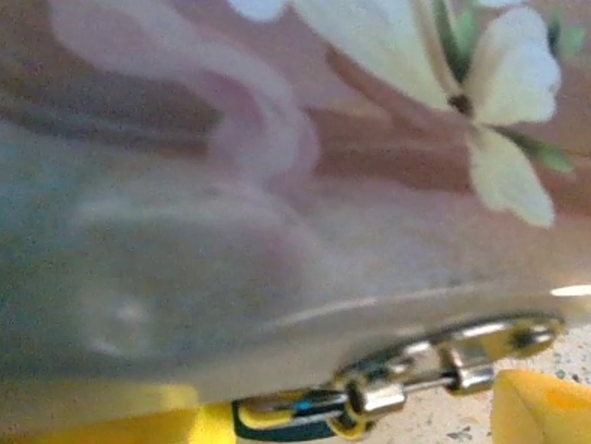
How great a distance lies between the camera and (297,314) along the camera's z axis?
0.126ft

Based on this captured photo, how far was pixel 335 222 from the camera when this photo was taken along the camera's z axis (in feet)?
0.130

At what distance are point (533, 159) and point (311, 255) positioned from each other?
23 mm

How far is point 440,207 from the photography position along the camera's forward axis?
43mm

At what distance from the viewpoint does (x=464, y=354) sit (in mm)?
51

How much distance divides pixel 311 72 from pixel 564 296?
1.06 inches

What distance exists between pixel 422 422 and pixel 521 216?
0.098 m

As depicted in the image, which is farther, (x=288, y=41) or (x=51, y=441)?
(x=51, y=441)

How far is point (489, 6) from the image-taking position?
5.2 centimetres

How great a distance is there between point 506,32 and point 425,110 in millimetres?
15

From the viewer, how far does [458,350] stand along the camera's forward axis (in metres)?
0.049

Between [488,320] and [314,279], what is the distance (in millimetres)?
17

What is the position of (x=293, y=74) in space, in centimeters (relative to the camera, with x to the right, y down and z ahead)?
(0.0, -1.0, 4.1)

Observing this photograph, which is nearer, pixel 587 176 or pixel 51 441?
pixel 587 176

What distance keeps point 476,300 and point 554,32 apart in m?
0.030

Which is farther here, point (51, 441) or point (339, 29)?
point (51, 441)

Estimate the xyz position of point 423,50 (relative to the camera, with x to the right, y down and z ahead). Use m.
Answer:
(0.011, -0.014, 0.047)

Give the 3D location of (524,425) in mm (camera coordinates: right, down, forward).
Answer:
(30, 27, 76)

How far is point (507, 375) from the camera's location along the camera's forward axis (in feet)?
0.277

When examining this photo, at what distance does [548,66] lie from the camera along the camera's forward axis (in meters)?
0.053

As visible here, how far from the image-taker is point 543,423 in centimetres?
7.0
